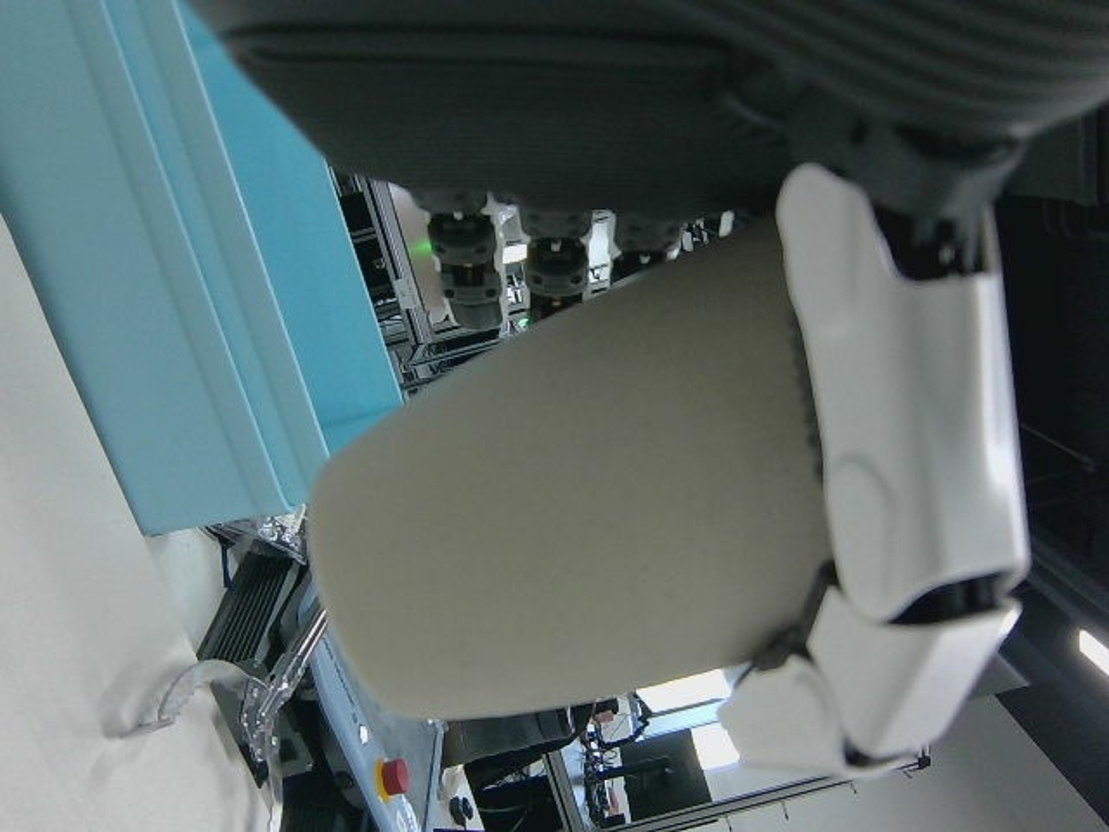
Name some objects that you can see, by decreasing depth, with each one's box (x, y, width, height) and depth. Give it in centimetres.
- red emergency stop button: [381, 759, 28, 37]; 68.1 cm
- clear plastic part: [130, 605, 198, 227]; 51.3 cm
- light blue box: [0, 0, 400, 534]; 42.2 cm

